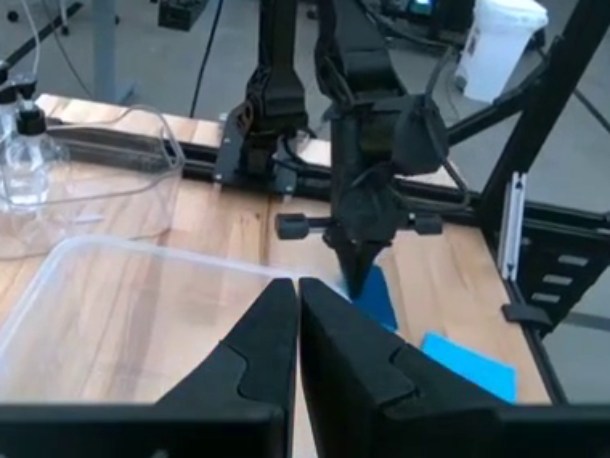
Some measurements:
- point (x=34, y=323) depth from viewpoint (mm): 393
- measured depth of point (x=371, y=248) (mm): 581
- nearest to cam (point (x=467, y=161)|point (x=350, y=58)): point (x=350, y=58)
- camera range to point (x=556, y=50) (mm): 662
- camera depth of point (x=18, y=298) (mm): 545
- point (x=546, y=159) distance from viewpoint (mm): 3019
